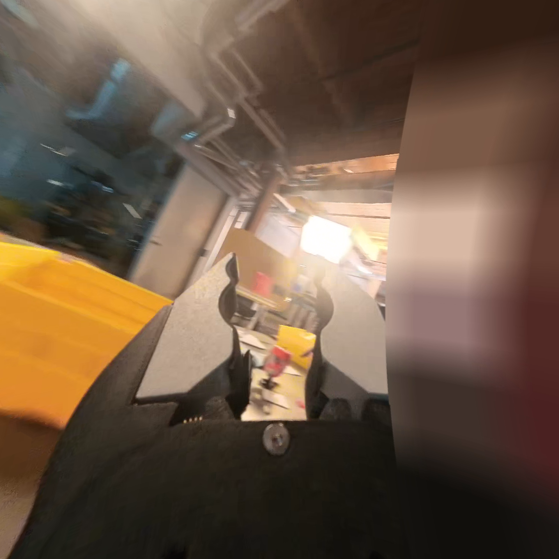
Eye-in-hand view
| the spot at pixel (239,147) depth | 3.88 metres |
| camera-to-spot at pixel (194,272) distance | 4.55 metres |
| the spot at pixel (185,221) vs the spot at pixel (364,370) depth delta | 4.23 metres |
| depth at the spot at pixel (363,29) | 1.96 metres |
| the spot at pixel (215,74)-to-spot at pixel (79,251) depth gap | 0.64 metres |
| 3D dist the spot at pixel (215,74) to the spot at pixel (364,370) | 3.50 metres |
